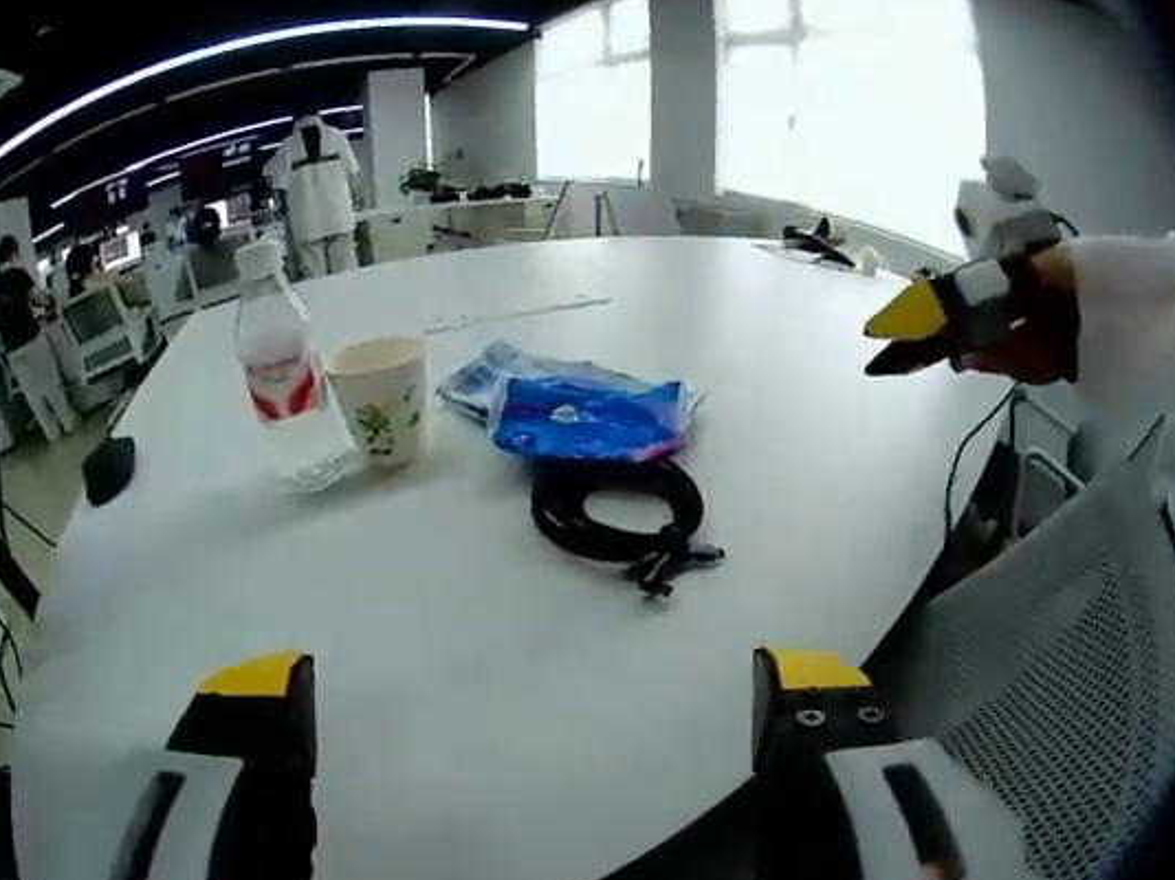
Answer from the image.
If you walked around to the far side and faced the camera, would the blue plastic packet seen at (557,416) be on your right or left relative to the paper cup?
Left

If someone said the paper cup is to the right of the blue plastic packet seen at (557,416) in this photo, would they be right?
No

